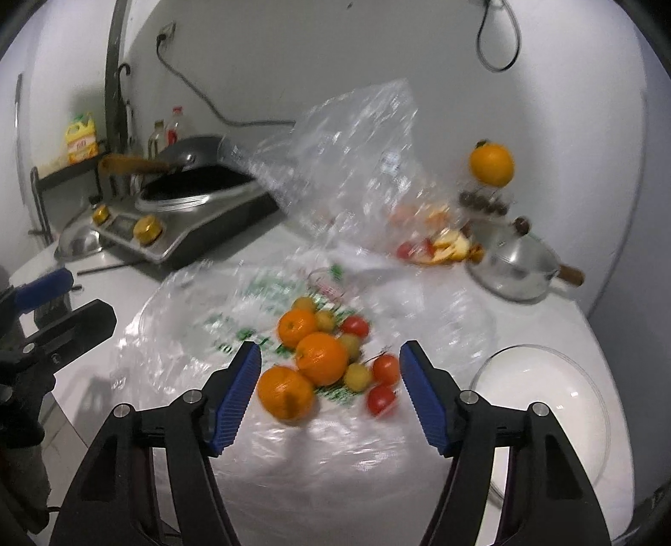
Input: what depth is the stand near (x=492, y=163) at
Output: about 40.4 cm
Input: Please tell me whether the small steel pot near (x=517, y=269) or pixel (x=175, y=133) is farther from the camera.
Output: pixel (x=175, y=133)
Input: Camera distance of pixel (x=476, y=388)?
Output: about 18.1 cm
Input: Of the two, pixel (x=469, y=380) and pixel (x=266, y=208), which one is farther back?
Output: pixel (x=266, y=208)
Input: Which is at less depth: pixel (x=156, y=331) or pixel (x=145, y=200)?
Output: pixel (x=156, y=331)
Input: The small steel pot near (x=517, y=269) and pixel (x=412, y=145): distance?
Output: about 23.6 cm
